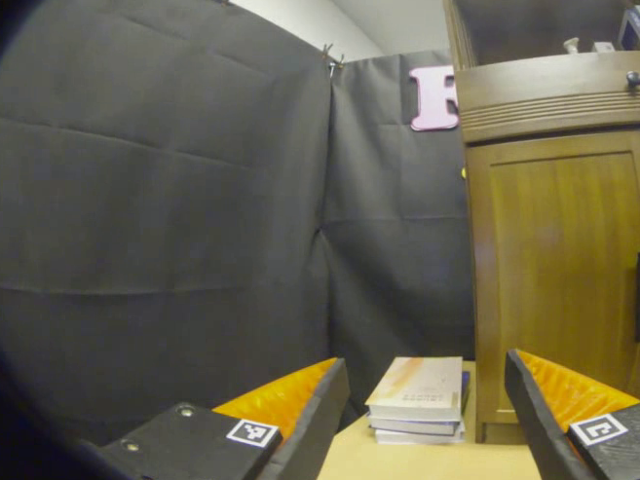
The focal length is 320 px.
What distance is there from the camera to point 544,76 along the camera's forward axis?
0.202 metres

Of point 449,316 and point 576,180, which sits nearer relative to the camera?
point 576,180

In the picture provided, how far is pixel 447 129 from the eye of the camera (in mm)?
587

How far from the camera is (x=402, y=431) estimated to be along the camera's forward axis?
1.222ft

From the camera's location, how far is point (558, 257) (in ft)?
0.695

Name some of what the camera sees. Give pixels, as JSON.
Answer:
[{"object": "small knob", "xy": [633, 80]}, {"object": "open shelf", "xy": [559, 14]}]

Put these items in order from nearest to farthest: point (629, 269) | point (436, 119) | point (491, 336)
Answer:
1. point (629, 269)
2. point (491, 336)
3. point (436, 119)

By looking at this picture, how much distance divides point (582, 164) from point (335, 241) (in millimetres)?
601

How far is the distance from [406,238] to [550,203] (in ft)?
1.475

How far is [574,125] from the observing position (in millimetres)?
190

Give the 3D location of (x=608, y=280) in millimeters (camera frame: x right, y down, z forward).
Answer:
(241, 51, 182)

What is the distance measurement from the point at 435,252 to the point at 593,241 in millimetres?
444

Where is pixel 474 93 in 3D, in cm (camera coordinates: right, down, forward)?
(14.3, -16.4, 24.6)

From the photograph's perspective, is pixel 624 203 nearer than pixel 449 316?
Yes

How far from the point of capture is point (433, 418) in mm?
346

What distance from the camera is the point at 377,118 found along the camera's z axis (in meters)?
0.667

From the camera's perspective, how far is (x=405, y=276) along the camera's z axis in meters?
0.676

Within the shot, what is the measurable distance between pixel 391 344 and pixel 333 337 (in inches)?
6.27
